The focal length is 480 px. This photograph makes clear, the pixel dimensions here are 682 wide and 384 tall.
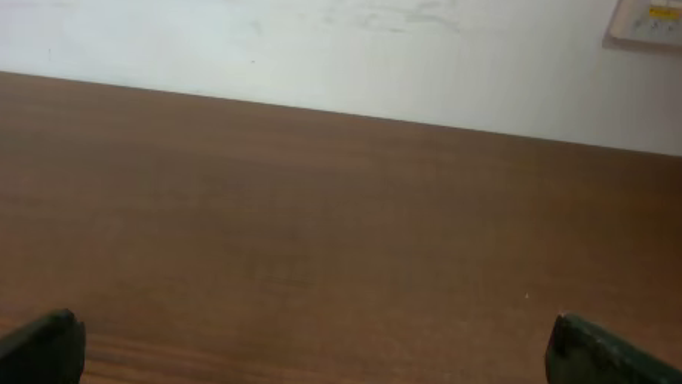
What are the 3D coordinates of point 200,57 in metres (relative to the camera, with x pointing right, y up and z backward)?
(-0.178, 0.172, -0.593)

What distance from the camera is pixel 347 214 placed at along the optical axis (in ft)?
1.45

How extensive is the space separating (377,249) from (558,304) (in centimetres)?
14.2

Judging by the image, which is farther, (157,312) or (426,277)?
(426,277)

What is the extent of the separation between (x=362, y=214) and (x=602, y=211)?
26.2 cm

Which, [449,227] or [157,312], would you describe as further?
[449,227]

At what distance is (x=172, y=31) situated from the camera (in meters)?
0.57

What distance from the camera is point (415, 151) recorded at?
1.862 feet

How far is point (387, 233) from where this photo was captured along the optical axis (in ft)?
1.40

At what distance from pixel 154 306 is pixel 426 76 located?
43.3cm

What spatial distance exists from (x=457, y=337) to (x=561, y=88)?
1.358 feet

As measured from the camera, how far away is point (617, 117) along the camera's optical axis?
63.9cm

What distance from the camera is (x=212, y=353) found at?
0.29 meters

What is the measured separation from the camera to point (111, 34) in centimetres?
57.5

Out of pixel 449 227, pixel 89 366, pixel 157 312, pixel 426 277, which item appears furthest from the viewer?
pixel 449 227

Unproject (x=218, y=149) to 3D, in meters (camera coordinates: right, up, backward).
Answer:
(-0.131, 0.046, -0.507)

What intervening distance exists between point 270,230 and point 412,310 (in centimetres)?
13.2

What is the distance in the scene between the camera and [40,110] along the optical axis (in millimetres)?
523

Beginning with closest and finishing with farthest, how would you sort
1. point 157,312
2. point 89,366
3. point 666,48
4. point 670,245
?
point 89,366, point 157,312, point 670,245, point 666,48

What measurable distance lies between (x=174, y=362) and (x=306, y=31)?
0.42 metres

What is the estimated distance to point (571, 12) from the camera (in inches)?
22.23

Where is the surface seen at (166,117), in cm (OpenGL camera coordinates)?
(-20.5, 8.7, -55.0)

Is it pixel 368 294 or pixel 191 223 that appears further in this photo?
pixel 191 223
